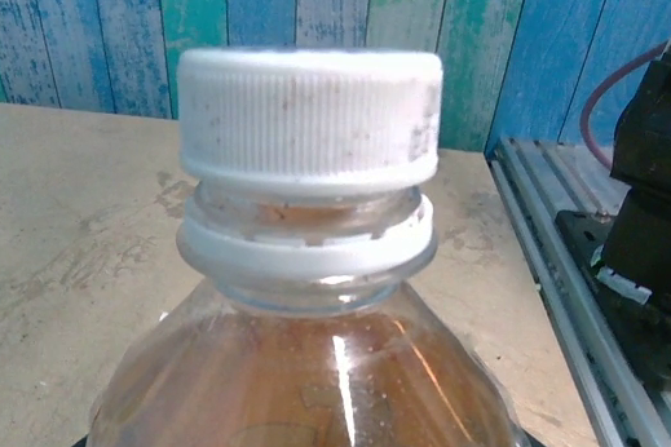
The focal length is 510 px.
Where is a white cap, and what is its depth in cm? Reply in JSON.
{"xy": [308, 123], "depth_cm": 4.6}
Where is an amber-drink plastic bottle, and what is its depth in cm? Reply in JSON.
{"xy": [300, 420], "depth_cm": 6.0}
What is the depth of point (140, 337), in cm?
28.5
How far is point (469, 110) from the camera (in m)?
0.604
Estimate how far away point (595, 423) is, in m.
0.269
